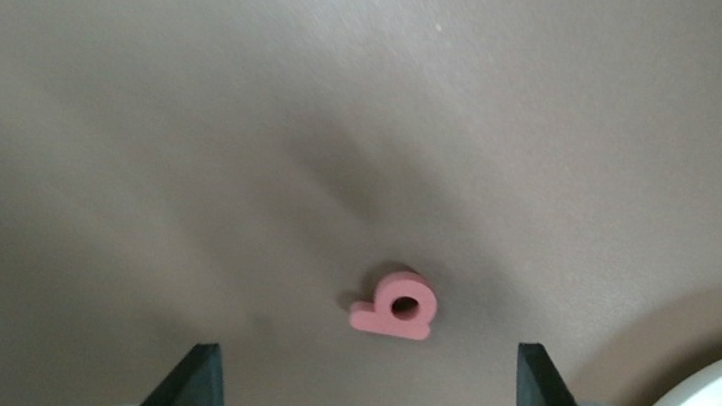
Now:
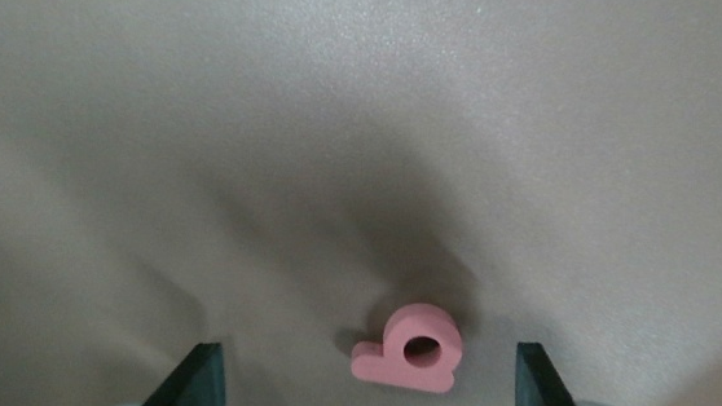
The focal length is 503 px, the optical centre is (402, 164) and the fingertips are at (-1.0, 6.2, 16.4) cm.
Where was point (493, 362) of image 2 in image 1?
[462, 316]
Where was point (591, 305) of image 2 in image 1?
[541, 271]
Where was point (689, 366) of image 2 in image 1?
[616, 320]
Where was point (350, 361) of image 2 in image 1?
[347, 315]
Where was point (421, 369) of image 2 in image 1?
[404, 321]
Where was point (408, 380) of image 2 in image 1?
[394, 330]
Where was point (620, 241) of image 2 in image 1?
[565, 219]
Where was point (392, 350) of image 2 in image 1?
[381, 307]
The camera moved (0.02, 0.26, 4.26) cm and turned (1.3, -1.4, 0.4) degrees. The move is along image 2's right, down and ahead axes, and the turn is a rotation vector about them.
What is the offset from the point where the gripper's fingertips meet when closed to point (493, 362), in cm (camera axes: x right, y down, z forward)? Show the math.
Match in image 1: (462, 316)
Lens distortion: small
With the camera's turn undone = (462, 316) rotated by (-1.3, 1.4, -0.4) degrees = (476, 329)
Shift in y = 329 - 362 = -33 px
Pixels from centre = 329 - 164 = 165 px
Depth = (focal length * move down - pixels from centre * move ahead) / shift = (503 * 0.26 - 165 * 4.26) / (-33) = (130.78 - 702.9) / (-33) = -572.12 / (-33) = 17.3 cm
Right of the camera = (x - centre x) * depth / focal length = (493 - 402) * 17.3 / 503 = 3.1 cm
Down from the camera = (y - centre y) * depth / focal length = (362 - 164) * 17.3 / 503 = 6.8 cm
Offset = (right, down, depth) - fingertips = (3.1, 6.8, 17.3) - (-1.0, 6.2, 16.4) = (4.1, 0.6, 0.9) cm
Is that point where the fingertips would close? maybe
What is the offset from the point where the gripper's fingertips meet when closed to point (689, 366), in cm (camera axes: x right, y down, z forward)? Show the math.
Match in image 1: (616, 320)
Lens distortion: small
With the camera's turn undone = (616, 320) rotated by (-1.3, 1.4, -0.4) degrees = (633, 333)
Shift in x = 633 - 689 = -56 px
Pixels from centre = 633 - 402 = 231 px
Depth = (focal length * move right - pixels from centre * move ahead) / shift = (503 * 0.02 - 231 * 4.26) / (-56) = (10.06 - 984.06) / (-56) = -974 / (-56) = 17.4 cm
Right of the camera = (x - centre x) * depth / focal length = (689 - 402) * 17.4 / 503 = 9.9 cm
Down from the camera = (y - centre y) * depth / focal length = (366 - 164) * 17.4 / 503 = 7.0 cm
Offset = (right, down, depth) - fingertips = (9.9, 7.0, 17.4) - (-1.0, 6.2, 16.4) = (10.9, 0.8, 1.0) cm
Is that point where the fingertips would close? no
